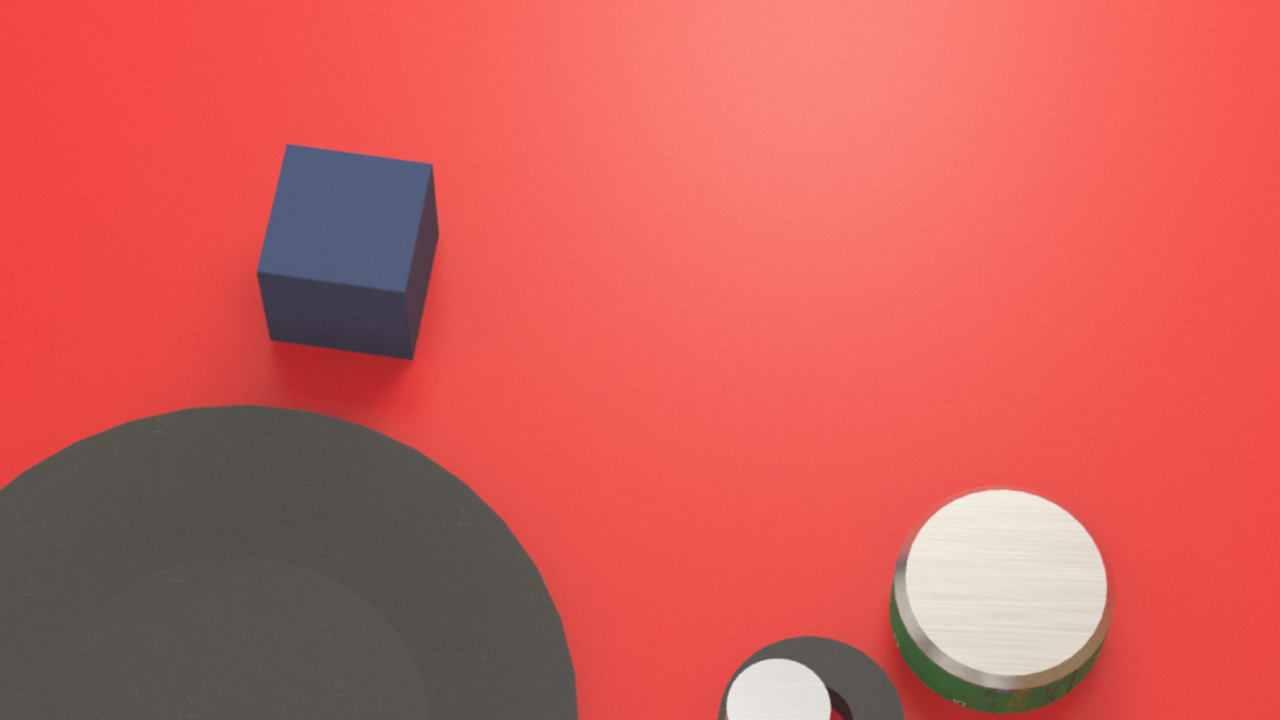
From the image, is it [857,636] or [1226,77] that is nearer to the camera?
[857,636]

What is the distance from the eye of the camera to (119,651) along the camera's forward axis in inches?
50.02

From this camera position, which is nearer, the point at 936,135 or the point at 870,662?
the point at 870,662

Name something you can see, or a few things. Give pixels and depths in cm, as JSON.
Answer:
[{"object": "cube", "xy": [349, 251], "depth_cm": 128.8}]

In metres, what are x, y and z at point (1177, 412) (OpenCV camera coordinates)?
(0.218, 0.021, 1.325)

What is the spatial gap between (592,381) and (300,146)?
0.151 meters

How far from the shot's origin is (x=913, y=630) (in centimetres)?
124.7

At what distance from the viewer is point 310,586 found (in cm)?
128.3

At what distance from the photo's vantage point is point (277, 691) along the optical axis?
1.264 meters

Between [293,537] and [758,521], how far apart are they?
18.4 cm

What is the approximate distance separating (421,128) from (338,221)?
4.01 inches

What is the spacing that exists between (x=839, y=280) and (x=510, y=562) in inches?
7.55

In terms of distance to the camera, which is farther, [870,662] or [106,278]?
[106,278]

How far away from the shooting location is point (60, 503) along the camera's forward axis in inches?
50.51

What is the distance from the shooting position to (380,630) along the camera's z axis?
1.275 m

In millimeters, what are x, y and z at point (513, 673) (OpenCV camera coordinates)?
(-48, 120, 1255)

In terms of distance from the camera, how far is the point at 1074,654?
1.240 m

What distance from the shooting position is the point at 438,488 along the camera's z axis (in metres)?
1.283
